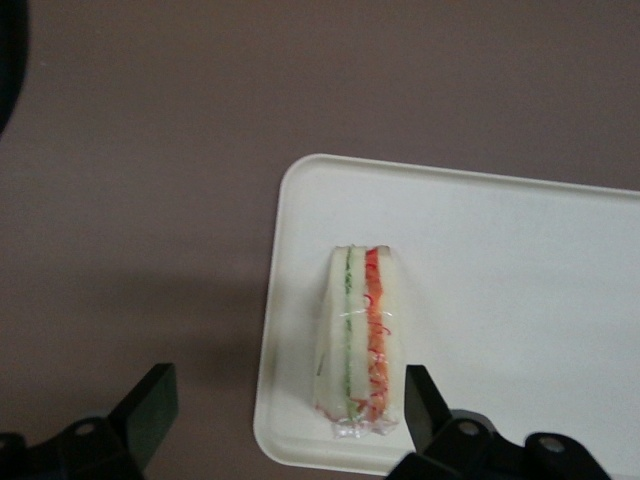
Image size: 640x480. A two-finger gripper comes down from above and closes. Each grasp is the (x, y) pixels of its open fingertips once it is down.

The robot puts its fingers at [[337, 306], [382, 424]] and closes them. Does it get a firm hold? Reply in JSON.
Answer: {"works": false, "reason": "slips"}

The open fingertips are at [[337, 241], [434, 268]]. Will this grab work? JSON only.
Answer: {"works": false, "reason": "slips"}

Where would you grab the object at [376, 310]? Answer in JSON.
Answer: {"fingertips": [[297, 355], [422, 375]]}

